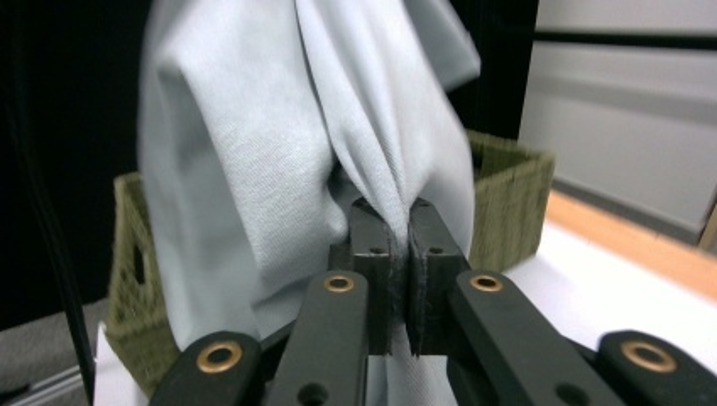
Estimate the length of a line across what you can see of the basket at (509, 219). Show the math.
Physical size ~ 13.1 cm
Edge pixels: (510, 140), (512, 265)
Apparent size = sqrt((512 - 510)**2 + (265 - 140)**2) = 125 px
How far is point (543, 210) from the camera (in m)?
0.37
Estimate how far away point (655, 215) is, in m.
1.30
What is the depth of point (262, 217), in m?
0.09
